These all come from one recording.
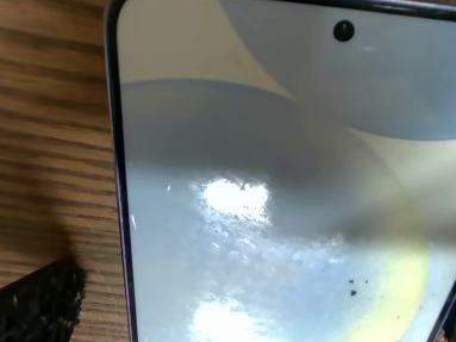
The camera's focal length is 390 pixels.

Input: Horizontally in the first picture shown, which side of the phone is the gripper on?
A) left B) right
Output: A)
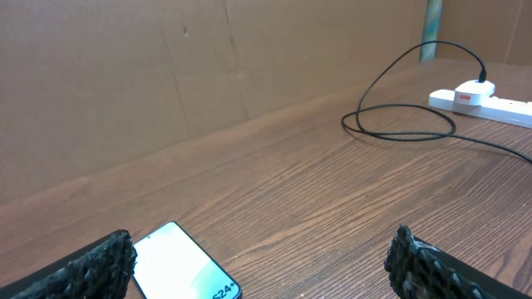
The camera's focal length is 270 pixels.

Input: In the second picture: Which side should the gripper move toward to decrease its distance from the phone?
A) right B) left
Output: B)
